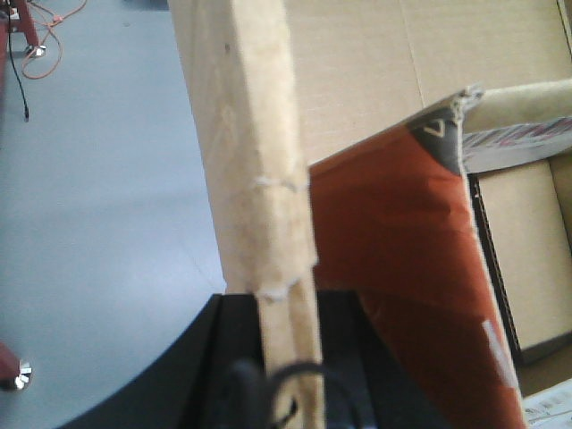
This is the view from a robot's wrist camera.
depth reading for the point at (239, 74): 0.09 m
the box at pixel (246, 134)–the point at (225, 205) distance: 0.04 m
the box at pixel (246, 134) depth: 0.09 m
